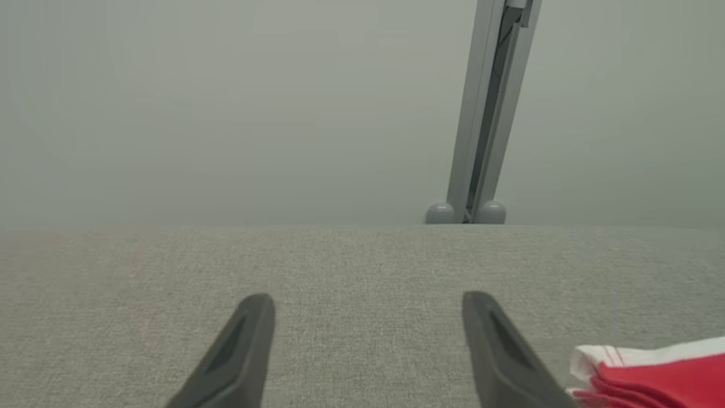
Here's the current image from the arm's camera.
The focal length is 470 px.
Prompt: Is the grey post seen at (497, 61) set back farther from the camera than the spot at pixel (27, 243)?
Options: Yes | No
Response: Yes

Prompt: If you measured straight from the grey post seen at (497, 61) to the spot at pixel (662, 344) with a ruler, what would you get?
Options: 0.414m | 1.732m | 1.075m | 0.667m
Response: 0.414m

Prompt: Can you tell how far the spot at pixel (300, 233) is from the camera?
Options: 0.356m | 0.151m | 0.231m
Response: 0.356m

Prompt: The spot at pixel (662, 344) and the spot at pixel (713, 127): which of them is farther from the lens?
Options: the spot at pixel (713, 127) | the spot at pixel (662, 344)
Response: the spot at pixel (713, 127)

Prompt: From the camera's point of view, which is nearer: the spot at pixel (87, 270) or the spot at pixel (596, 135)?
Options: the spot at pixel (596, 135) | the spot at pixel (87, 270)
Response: the spot at pixel (87, 270)

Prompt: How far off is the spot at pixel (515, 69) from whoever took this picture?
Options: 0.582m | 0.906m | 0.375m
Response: 0.582m

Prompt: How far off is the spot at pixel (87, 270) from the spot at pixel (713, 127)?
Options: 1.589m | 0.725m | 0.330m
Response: 0.725m

